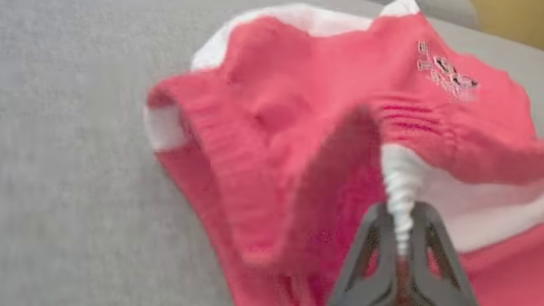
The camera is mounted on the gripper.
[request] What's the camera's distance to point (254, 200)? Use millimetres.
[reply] 164 millimetres.
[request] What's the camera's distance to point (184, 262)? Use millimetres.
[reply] 172 millimetres.
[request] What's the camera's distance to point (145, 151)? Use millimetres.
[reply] 204 millimetres.
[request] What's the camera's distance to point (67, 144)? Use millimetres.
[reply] 196 millimetres.
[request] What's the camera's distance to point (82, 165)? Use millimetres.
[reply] 191 millimetres.
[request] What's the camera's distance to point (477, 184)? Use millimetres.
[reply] 129 millimetres.
